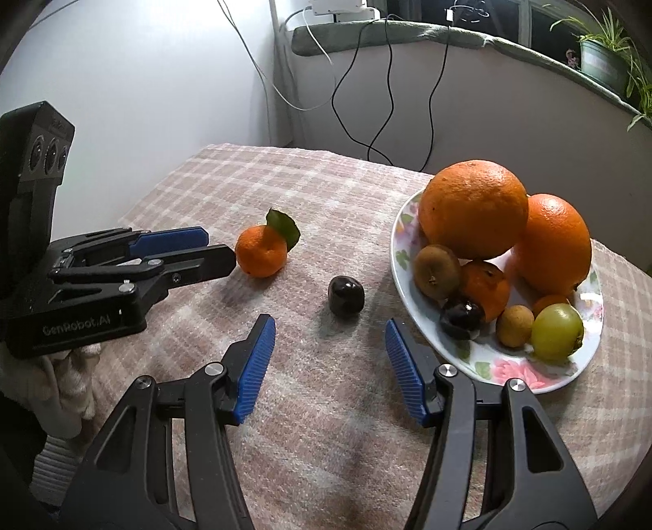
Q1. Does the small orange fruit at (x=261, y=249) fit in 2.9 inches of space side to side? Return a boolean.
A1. True

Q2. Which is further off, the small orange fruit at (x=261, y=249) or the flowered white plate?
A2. small orange fruit

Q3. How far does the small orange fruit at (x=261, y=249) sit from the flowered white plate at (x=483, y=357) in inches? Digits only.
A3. 5.9

